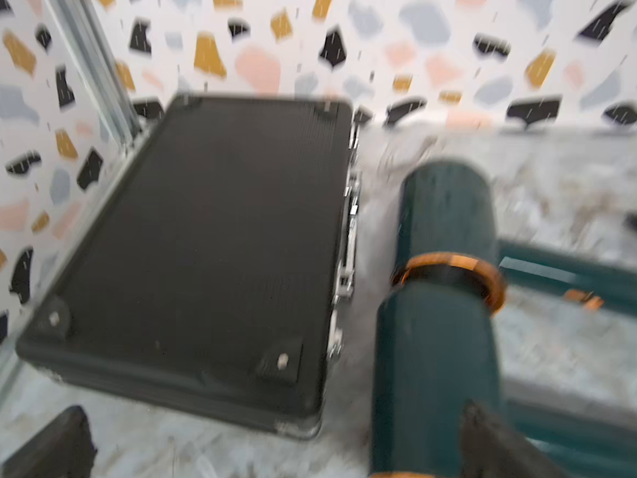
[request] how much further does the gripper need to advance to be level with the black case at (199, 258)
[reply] Still 16.2 centimetres.
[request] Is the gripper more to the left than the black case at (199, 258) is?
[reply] No.
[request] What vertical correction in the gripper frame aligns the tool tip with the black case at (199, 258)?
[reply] Go 6.0 centimetres down.
